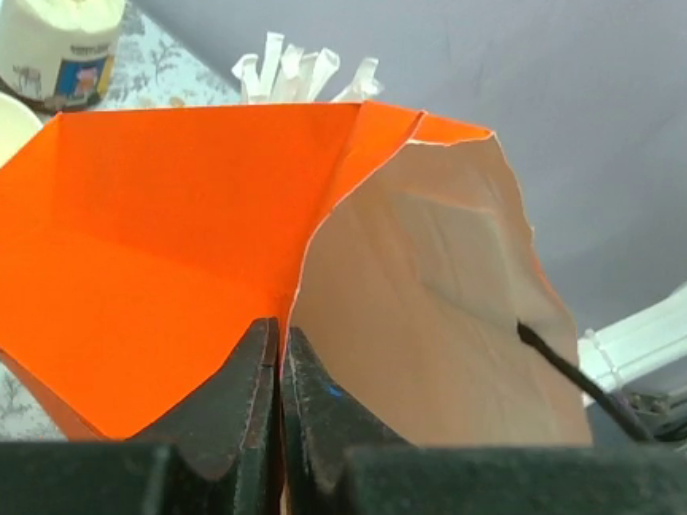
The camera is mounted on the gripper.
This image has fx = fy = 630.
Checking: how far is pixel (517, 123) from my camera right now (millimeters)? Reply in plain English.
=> Its depth is about 696 millimetres.
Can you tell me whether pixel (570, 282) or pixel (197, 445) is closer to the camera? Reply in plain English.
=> Going with pixel (197, 445).
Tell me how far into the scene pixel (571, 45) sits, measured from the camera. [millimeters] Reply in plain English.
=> Its depth is about 632 millimetres.
